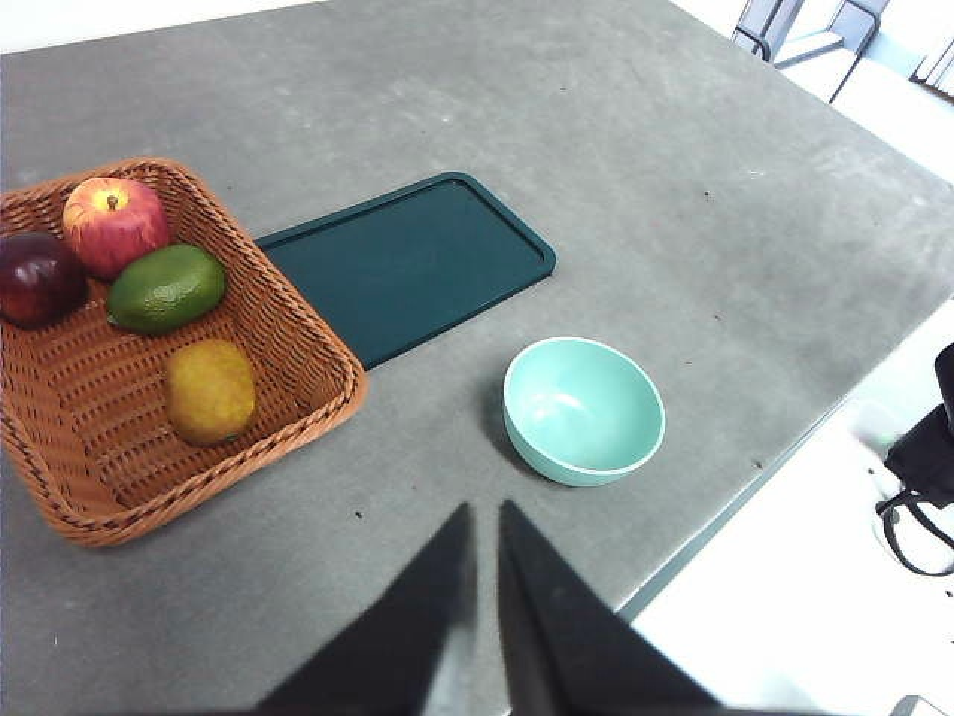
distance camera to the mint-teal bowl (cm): 53
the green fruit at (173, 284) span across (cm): 5
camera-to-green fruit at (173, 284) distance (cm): 47
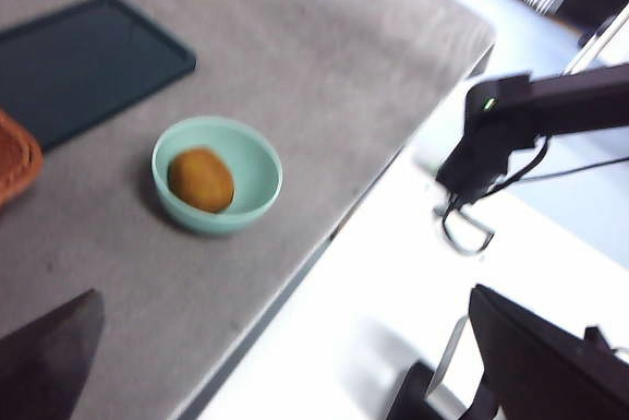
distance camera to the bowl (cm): 50
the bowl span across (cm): 12
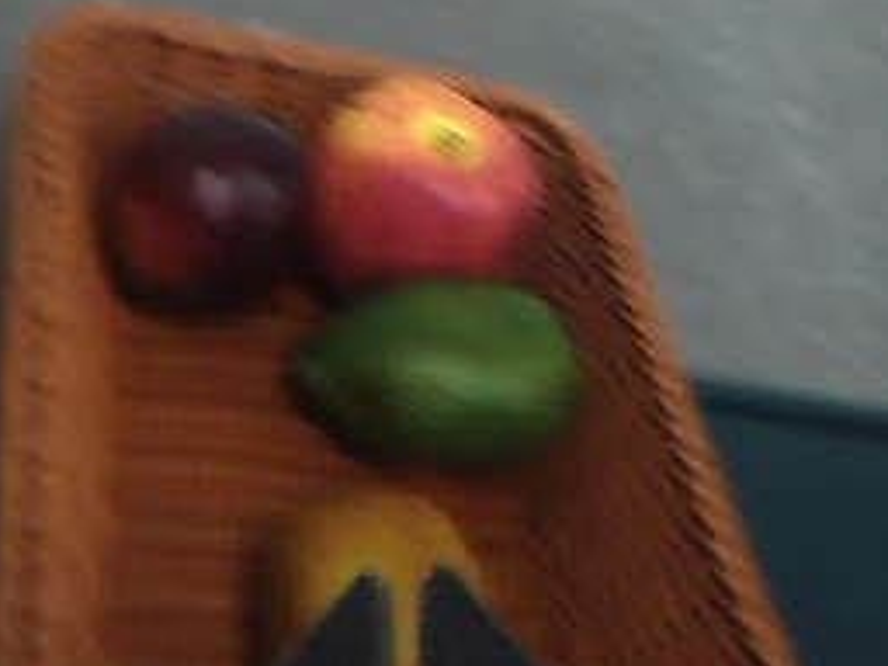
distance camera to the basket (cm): 44
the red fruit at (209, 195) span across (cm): 6
